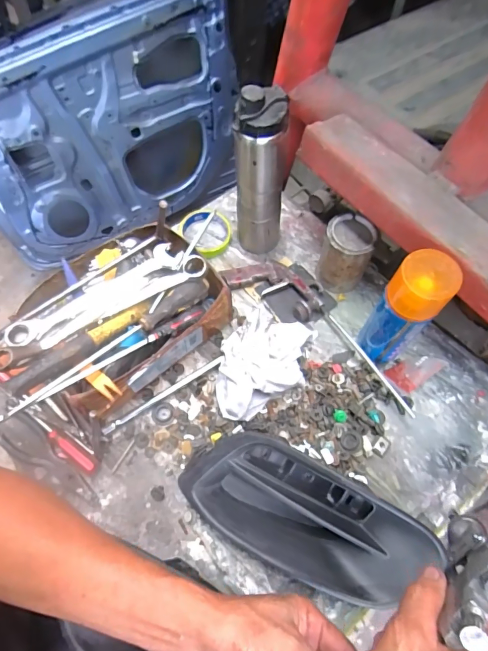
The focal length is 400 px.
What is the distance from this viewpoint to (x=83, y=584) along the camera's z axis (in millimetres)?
292

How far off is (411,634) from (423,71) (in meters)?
1.59

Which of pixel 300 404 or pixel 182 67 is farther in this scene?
pixel 182 67

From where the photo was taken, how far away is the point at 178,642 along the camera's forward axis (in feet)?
0.93

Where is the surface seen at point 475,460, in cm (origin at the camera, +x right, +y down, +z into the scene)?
(30.7, 18.1, 52.3)

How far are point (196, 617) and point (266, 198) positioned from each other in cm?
49.6

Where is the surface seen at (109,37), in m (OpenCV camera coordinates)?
(-0.377, -0.804, 1.177)

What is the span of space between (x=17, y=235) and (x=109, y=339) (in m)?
1.13

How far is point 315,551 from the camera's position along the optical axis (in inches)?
18.43

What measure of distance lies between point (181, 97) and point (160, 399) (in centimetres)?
115.0

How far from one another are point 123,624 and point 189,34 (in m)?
1.46

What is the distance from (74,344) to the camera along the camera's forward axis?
487mm

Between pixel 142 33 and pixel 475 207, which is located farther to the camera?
pixel 142 33

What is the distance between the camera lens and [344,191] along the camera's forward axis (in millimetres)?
541

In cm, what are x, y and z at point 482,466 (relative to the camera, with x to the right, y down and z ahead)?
(31.5, 18.8, 51.9)

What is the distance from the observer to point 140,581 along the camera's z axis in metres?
0.30

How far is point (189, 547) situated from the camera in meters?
0.49

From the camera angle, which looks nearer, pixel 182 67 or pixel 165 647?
pixel 165 647

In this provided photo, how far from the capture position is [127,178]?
56.44 inches

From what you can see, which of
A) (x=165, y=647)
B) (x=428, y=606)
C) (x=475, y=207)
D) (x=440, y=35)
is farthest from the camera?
(x=440, y=35)

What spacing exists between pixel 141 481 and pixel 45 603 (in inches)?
9.10

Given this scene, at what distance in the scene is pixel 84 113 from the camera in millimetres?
1252

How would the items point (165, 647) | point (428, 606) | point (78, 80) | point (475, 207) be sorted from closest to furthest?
point (428, 606), point (165, 647), point (475, 207), point (78, 80)
